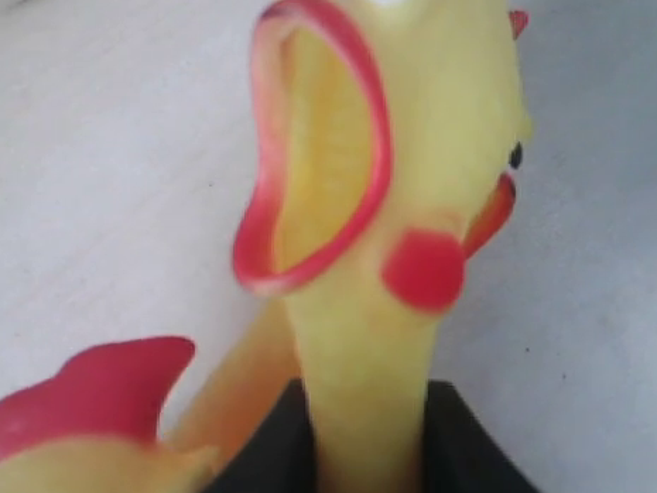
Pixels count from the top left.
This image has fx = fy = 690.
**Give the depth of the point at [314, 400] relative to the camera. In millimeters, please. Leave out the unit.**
101

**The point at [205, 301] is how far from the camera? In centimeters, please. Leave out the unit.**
17.9

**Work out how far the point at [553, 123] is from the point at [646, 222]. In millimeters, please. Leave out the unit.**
35

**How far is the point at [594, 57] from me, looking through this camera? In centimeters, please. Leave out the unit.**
17.7

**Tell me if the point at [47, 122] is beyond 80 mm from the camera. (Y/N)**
Y

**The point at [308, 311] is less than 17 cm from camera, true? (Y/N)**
Y

